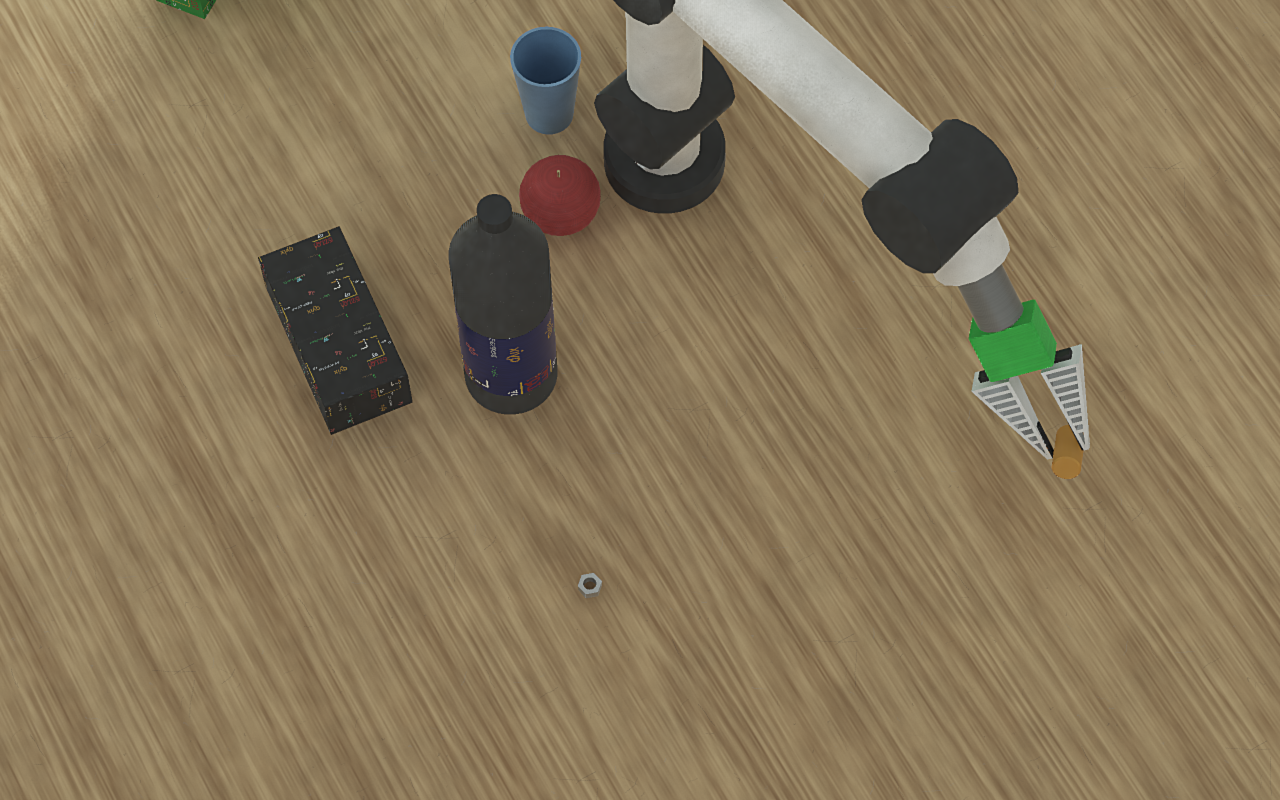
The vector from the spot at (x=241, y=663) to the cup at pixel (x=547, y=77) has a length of 66 cm.
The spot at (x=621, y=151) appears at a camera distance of 282 cm.
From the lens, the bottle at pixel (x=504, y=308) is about 254 cm away.
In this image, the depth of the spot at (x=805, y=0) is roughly 294 cm.
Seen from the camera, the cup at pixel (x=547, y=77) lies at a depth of 286 cm.
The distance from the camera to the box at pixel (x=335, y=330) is 271 cm.
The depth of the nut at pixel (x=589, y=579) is 266 cm.
